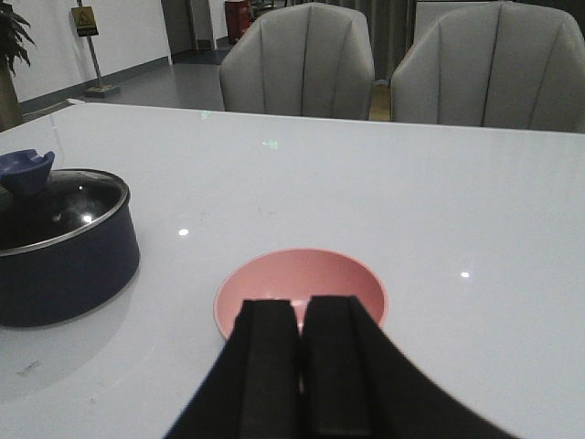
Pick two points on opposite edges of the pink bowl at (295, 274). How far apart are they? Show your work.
Actual size: about 13.1 cm
Edge pixels: (216, 297), (380, 282)
Apparent size = sqrt((380 - 216)^2 + (297 - 282)^2) = 165 px
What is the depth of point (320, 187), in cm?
64.7
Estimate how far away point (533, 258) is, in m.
0.477
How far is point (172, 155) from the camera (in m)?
0.782
